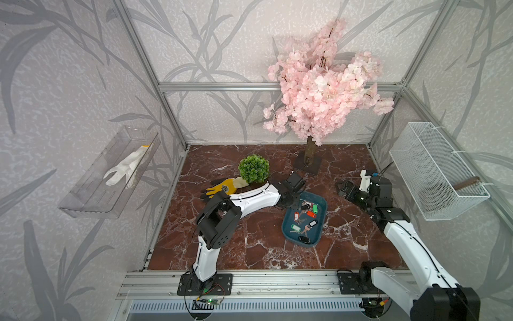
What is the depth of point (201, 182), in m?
1.054
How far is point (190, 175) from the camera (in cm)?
108.4
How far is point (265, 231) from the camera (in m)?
0.888
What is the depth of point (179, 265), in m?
0.797
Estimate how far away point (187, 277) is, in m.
0.760
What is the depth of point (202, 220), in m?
0.518
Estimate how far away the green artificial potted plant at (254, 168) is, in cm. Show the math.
Edges: (240, 175), (268, 161)
Real size ~ 15.0 cm
Apparent size = sqrt((268 - 240)**2 + (175 - 161)**2) = 31 px
Focal length ~ 200 px
Depth = focal length * real size / apparent size = 200 * 15.0 / 31 = 96.8 cm
